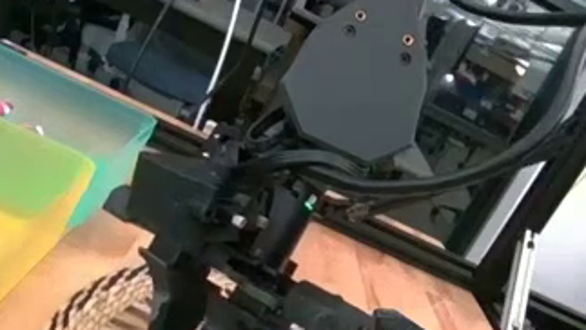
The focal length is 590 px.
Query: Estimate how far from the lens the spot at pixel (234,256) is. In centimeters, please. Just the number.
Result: 30.5
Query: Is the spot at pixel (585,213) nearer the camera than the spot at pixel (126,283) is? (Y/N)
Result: N
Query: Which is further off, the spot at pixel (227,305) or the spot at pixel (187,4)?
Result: spot at pixel (187,4)
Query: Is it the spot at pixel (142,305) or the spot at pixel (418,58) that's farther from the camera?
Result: spot at pixel (142,305)
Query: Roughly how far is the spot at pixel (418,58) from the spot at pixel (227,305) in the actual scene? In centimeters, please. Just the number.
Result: 15.6
